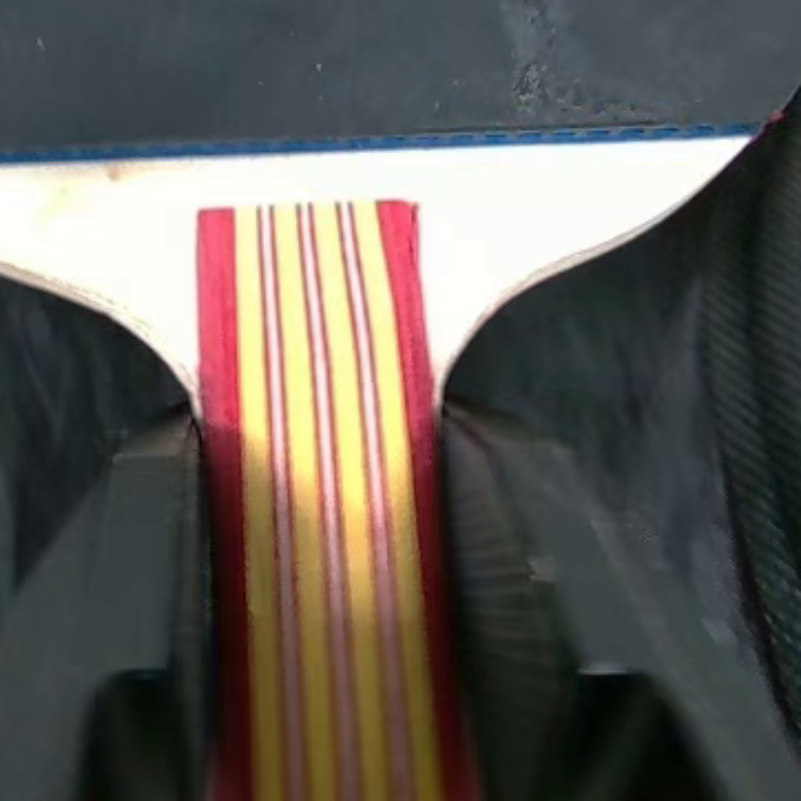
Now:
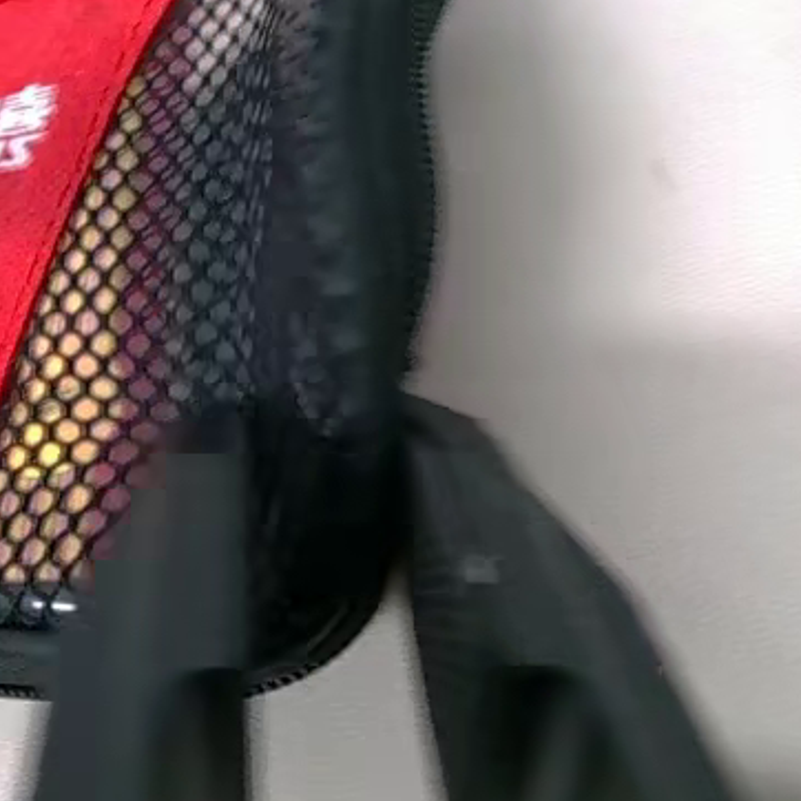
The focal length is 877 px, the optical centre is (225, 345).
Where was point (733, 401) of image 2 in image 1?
out of view
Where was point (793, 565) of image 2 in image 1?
out of view
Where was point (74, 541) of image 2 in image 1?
out of view
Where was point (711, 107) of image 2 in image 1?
out of view
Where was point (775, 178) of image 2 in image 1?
out of view
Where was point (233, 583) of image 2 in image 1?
on the gripper
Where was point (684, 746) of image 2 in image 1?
on the gripper
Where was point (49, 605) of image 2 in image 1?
out of view
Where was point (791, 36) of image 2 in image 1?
out of view
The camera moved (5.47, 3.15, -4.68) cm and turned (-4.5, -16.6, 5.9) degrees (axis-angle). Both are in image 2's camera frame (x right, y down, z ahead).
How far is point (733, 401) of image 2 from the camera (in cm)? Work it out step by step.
In image 1: out of view, so can't triangulate
Estimated depth ~ 11.3 cm
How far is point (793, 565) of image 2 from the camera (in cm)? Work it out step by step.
In image 1: out of view, so can't triangulate
Estimated depth ~ 10.6 cm
